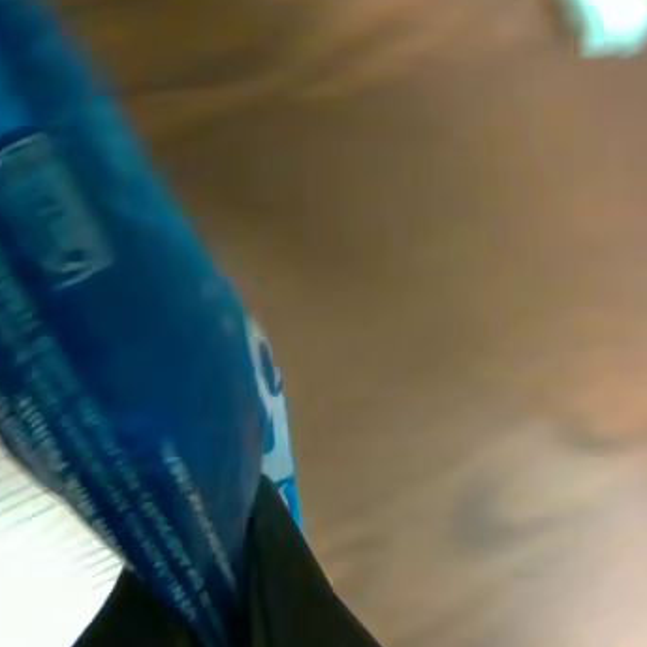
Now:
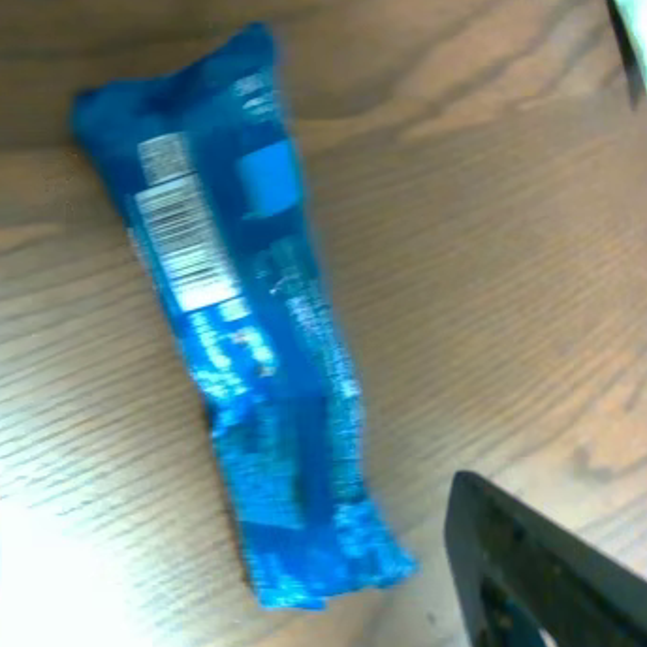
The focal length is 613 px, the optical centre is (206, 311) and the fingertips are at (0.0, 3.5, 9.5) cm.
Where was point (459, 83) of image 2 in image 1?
[357, 39]
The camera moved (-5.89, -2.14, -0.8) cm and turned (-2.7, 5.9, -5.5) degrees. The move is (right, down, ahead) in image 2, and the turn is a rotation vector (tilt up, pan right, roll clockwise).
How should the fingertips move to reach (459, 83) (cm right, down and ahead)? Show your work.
In image 1: (357, 39)
Lens distortion: small
With the camera's turn undone = (357, 39) rotated by (2.7, -5.9, 5.5) degrees = (321, 23)
Disparity in x = 321 - 459 = -138 px
Pixels from centre = 321 - 206 = 115 px
Depth = (focal length * move right - pixels from centre * move ahead) / disparity = (613 * (-5.89) - 115 * (-0.8)) / (-138) = (-3610.57 - (-92)) / (-138) = -3518.57 / (-138) = 25.5 cm
Right of the camera = (x - centre x) * depth / focal length = (459 - 206) * 25.5 / 613 = 10.5 cm
Down from the camera = (y - centre y) * depth / focal length = (83 - 311) * 25.5 / 613 = -9.5 cm
From the fingertips = (right, down, depth) - fingertips = (10.5, -9.5, 25.5) - (0.0, 3.5, 9.5) = (10.5, -13.0, 16.0) cm
Between the fingers? no
